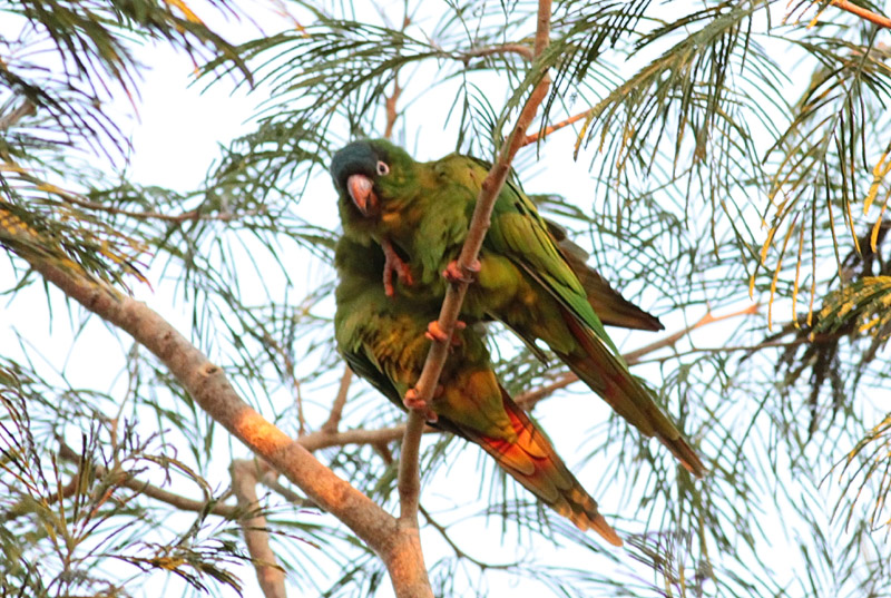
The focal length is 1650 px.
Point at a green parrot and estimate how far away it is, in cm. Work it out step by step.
Pixel: (501, 267)
Opposite edges: (344, 147), (702, 464)
Span in the image = √((702 − 344)² + (464 − 147)²) = 478 px
Actual span ≈ 31.0 cm
Depth = focal length × actual span / span in the image = 1650 × 31.0 / 478 = 107.0 cm
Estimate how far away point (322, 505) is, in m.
0.974
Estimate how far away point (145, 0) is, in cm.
78.9
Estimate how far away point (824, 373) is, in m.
1.069
